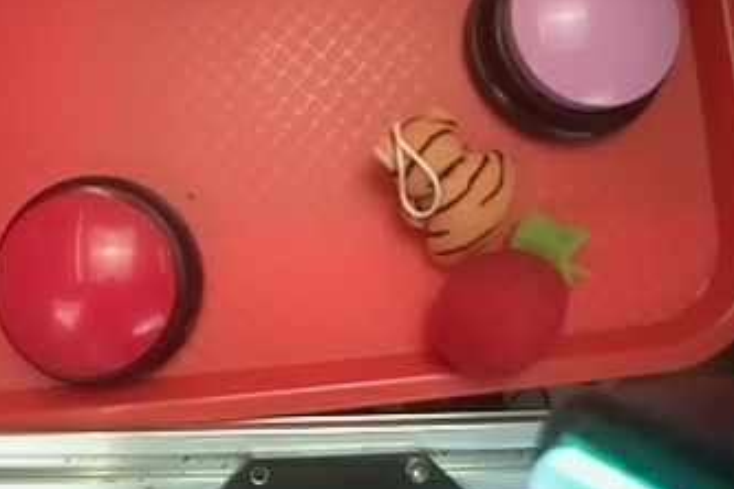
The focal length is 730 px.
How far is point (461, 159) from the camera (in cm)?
28.5
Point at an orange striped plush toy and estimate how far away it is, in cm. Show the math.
Location: (446, 186)
Opposite edges: (400, 205), (509, 158)
Span in pixels = sqrt((509 - 400)^2 + (205 - 158)^2) = 119 px
True span ≈ 4.8 cm
Distance = focal length * true span / span in pixels = 730 * 4.8 / 119 = 29.4 cm
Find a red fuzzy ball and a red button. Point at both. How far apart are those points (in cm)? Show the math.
Red fuzzy ball: at (492, 311), depth ≈ 27.7 cm
Red button: at (93, 276), depth ≈ 27.1 cm
Offset in the image plane ≈ 15.1 cm
Depth offset = 27.7 - 27.1 = 0.6 cm
Distance = sqrt(offset in the image plane^2 + depth offset^2) = sqrt(15.1^2 + 0.6^2) = 15.1 cm
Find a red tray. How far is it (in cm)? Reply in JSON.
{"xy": [265, 349], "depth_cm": 30.7}
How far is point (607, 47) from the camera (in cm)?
28.3
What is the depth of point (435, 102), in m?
0.315
